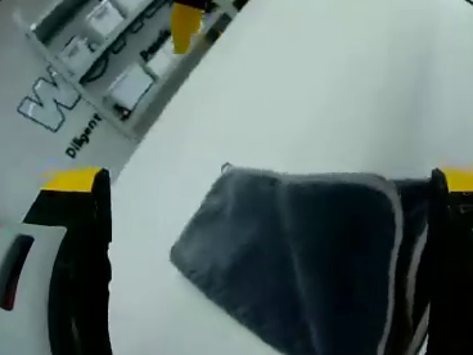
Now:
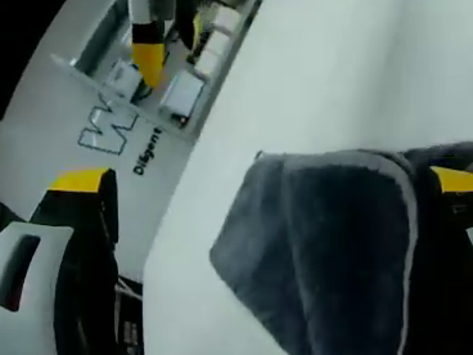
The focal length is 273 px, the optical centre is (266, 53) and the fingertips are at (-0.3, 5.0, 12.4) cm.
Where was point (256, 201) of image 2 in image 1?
[227, 208]
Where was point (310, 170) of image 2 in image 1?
[316, 185]
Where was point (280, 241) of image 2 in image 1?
[256, 245]
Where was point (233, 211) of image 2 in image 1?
[200, 215]
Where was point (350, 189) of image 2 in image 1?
[351, 204]
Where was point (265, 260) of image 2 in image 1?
[238, 262]
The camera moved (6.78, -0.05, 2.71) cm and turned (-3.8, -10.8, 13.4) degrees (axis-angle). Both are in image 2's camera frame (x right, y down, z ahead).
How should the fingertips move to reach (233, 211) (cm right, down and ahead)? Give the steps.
Same point in image 1: (200, 215)
Lens distortion: large, but it has little effect on this depth
Without the rotation = (200, 215) rotated by (3.8, 10.8, -13.4) degrees = (289, 194)
Parallax in x = 289 − 233 = 56 px
Pixels from centre = 289 − 266 = 23 px
Depth = (focal length × move right − pixels from centre × move ahead) / parallax = (273 × 6.78 − 23 × 2.71) / 56 = (1850.94 − 62.33) / 56 = 1788.61 / 56 = 31.9 cm
Right of the camera ≈ -4.5 cm
Down from the camera ≈ 21.1 cm
Offset = (right, down, depth) − fingertips = (-4.5, 21.1, 31.9) − (-0.3, 5.0, 12.4) = (-4.2, 16.1, 19.5) cm
Between the fingers? no
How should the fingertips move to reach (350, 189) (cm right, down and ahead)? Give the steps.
Same point in image 1: (351, 204)
Lens distortion: too large to triangulate
Estimated depth ≈ 13.0 cm
Right of the camera ≈ 4.5 cm
Down from the camera ≈ 7.4 cm
Offset = (right, down, depth) − fingertips = (4.5, 7.4, 13.0) − (-0.3, 5.0, 12.4) = (4.8, 2.4, 0.6) cm
Between the fingers? no
